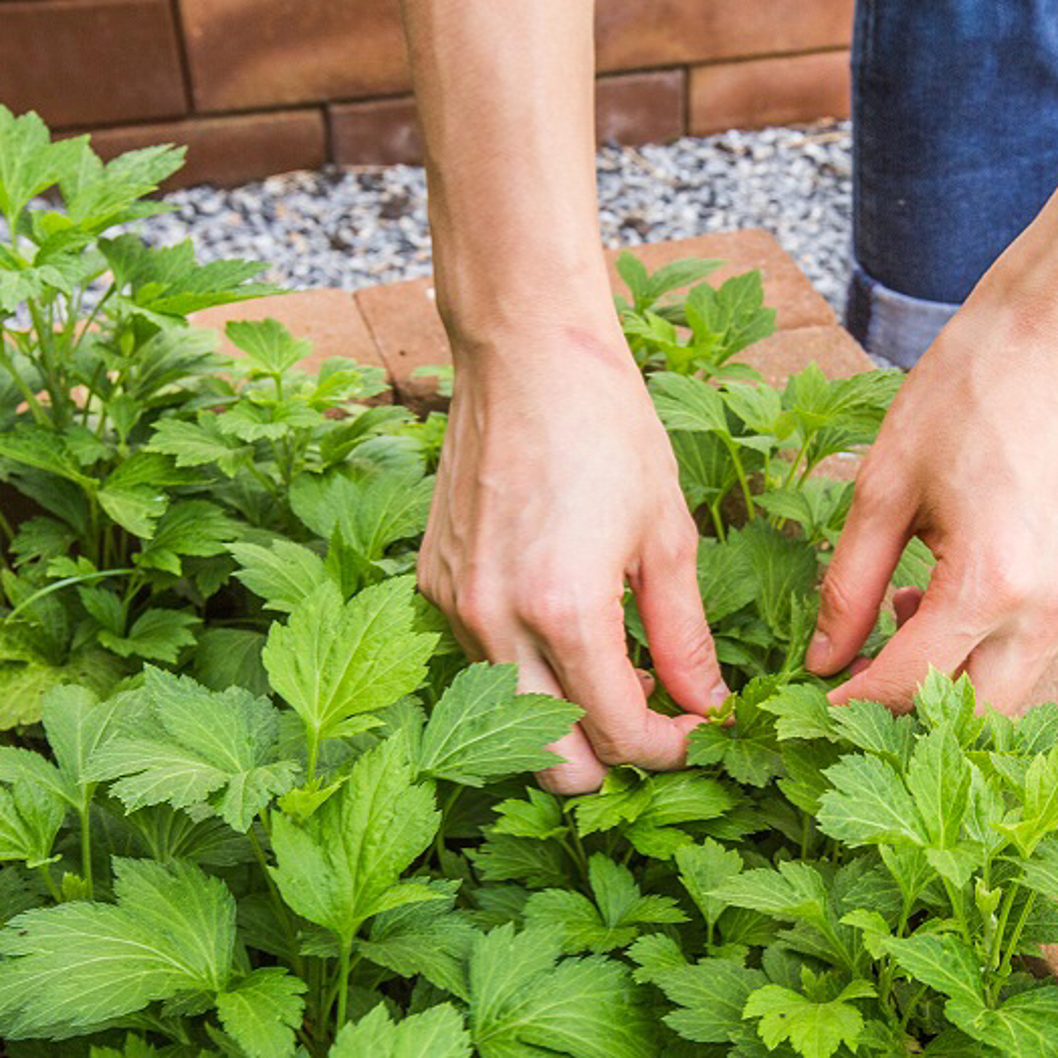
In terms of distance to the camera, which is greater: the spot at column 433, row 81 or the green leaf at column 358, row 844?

the spot at column 433, row 81

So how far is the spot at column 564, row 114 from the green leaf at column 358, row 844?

28.3 cm

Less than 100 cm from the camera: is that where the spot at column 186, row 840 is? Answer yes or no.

yes

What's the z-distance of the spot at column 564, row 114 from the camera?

79.5 cm

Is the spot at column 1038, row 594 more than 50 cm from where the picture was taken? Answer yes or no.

yes

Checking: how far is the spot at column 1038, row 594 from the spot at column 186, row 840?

29.5 cm

